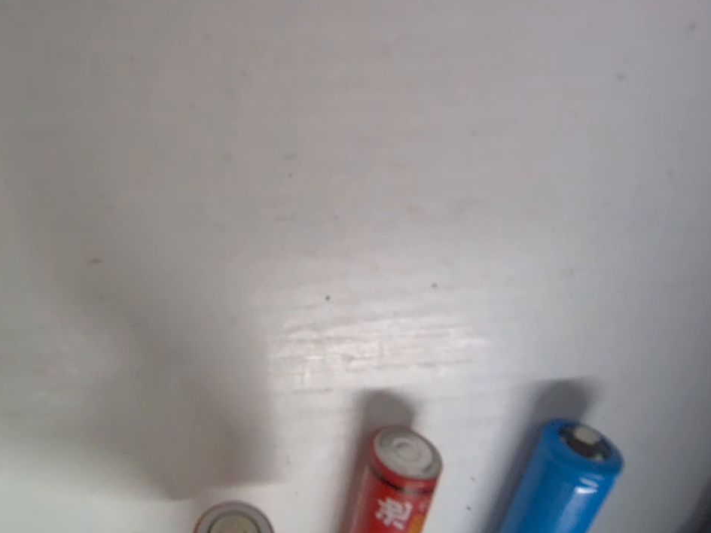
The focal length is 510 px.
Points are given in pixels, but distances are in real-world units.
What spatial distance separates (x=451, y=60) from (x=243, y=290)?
0.143 feet

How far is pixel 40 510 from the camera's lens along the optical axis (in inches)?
3.48

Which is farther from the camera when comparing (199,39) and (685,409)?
(685,409)

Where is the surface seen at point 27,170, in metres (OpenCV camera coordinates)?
(-0.046, -0.013, 0.063)

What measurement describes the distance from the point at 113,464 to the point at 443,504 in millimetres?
72

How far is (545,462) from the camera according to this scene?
107 mm

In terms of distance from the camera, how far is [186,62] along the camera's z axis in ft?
0.21

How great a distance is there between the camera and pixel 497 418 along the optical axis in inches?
4.31

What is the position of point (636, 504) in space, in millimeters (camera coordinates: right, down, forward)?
(62, 52, 133)

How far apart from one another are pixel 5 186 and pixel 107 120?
0.02 m

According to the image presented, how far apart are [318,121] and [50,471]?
0.08 meters

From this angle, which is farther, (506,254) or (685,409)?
(685,409)

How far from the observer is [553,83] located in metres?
0.08

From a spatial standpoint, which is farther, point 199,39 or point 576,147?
point 576,147

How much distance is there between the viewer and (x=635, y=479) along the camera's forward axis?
129 millimetres

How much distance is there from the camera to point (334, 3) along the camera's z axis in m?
0.07

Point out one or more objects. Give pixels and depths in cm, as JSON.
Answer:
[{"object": "blue battery", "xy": [544, 531], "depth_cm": 11.1}]

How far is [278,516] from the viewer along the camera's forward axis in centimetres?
10.6
